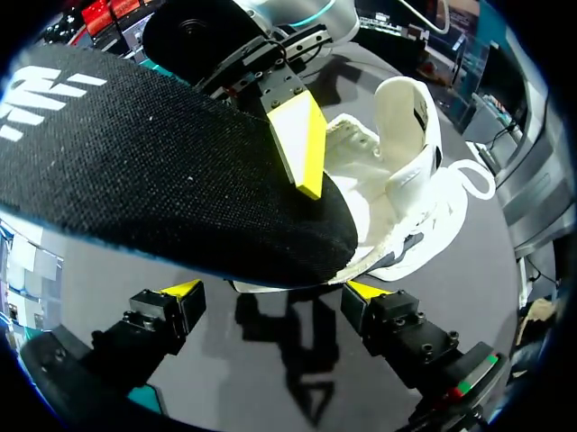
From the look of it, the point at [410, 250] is 14 centimeters from the camera.
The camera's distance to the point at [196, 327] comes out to 17 centimeters.
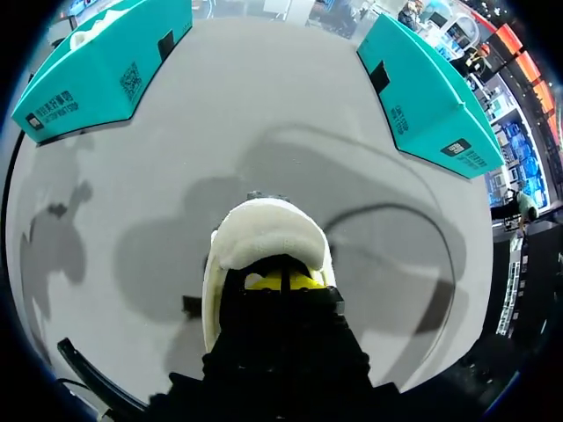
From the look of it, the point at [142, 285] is 13 centimeters from the camera.
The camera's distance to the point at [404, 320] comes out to 19 centimeters.
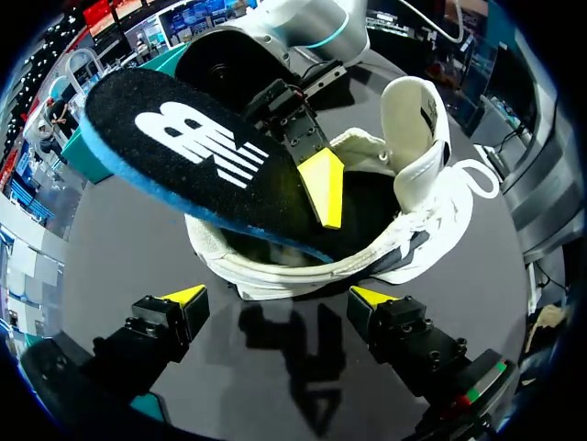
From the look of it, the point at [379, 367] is 13 centimeters from the camera.
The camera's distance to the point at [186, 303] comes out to 8 centimeters.
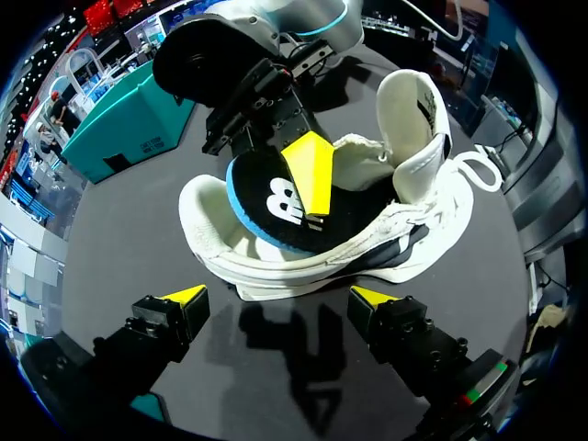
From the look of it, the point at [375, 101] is 31 centimeters from the camera.
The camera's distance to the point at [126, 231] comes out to 23 centimeters.
